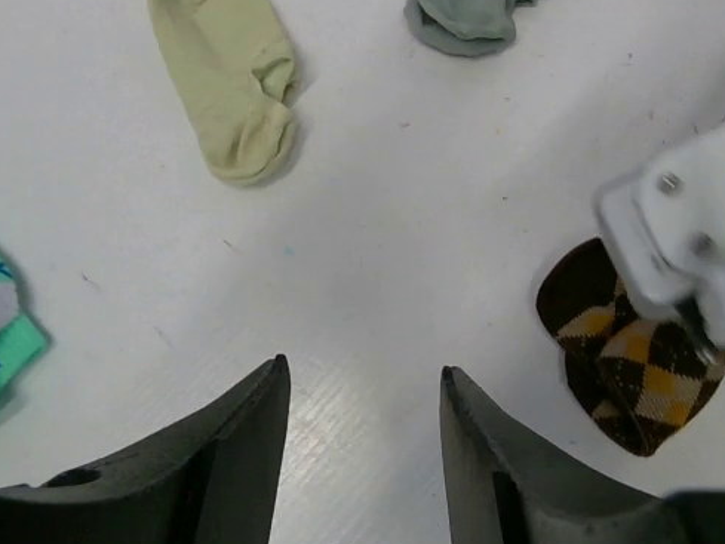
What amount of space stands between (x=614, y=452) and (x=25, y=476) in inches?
12.72

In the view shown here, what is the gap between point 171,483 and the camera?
2.85 inches

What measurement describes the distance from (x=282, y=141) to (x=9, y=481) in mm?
244

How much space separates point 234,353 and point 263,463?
0.217 meters

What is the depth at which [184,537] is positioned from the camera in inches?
2.96

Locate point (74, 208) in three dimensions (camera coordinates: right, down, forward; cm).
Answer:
(-17.4, -3.8, 36.0)

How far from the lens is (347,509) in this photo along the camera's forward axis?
303 millimetres

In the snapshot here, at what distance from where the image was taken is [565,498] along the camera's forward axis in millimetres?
67

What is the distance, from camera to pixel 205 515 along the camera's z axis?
0.083 metres

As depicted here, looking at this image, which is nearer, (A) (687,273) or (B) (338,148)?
(A) (687,273)

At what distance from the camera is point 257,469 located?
0.369ft

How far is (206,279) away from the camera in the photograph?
342 mm

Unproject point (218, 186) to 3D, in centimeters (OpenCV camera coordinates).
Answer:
(-8.6, -5.1, 35.6)

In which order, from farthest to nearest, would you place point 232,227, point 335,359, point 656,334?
point 232,227
point 335,359
point 656,334

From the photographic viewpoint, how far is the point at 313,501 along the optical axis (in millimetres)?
306

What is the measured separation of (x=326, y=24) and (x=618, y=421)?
0.964 feet

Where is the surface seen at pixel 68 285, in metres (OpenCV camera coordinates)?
(-0.173, 0.008, 0.348)

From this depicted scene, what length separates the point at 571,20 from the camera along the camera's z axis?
36.6 cm

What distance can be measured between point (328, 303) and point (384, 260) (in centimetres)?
4.1

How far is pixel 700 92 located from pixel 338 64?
0.222 metres

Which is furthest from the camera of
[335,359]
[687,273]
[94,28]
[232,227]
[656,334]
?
[94,28]

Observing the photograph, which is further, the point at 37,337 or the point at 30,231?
the point at 30,231

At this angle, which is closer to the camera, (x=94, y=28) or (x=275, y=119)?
(x=275, y=119)
